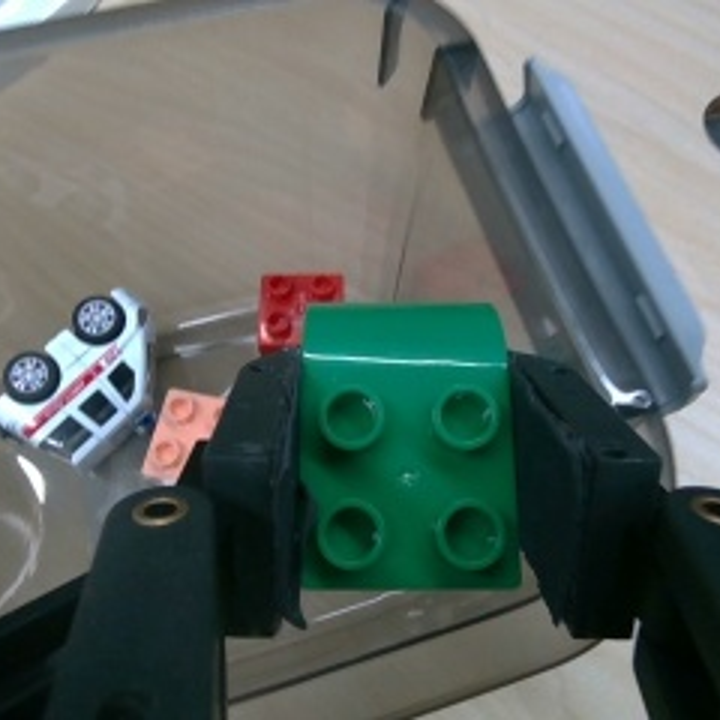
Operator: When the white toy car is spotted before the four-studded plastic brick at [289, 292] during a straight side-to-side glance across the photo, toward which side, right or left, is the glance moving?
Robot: right
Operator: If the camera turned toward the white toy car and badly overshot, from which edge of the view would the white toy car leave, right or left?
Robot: right
